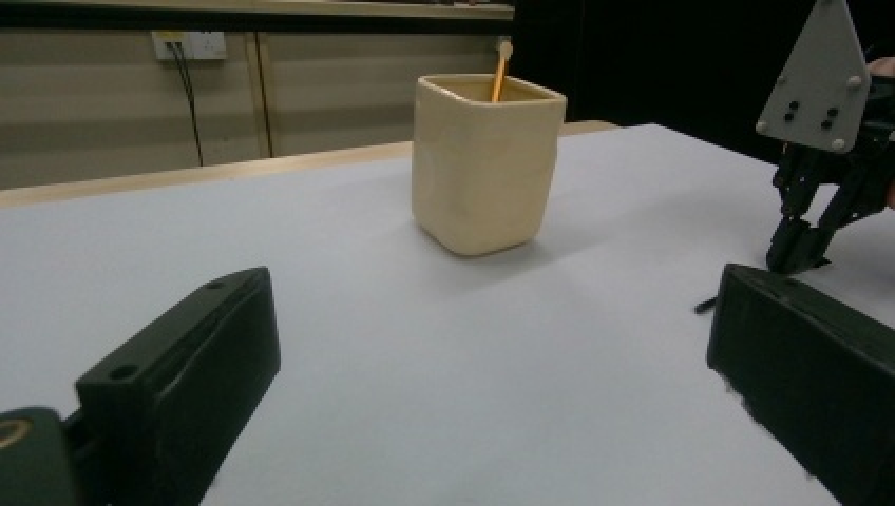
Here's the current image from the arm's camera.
distance between the gold-handled brush at (505, 49) and the cup at (482, 140)	10.7 cm.
the cup real width	9.8 cm.
larger camera distance the cup or the gold-handled brush	The gold-handled brush.
